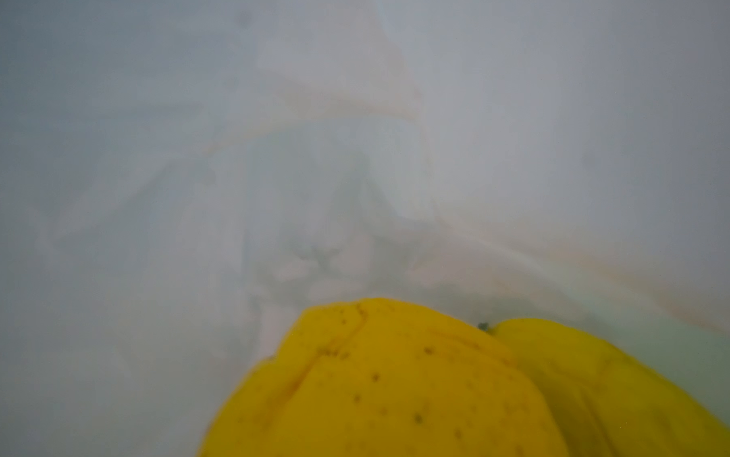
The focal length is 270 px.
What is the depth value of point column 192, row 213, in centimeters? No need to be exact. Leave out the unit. 17
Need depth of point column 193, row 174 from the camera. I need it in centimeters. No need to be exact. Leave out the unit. 17
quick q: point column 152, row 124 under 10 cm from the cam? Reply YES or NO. NO
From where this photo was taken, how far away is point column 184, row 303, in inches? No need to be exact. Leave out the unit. 6
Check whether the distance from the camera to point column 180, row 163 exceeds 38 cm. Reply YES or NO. NO
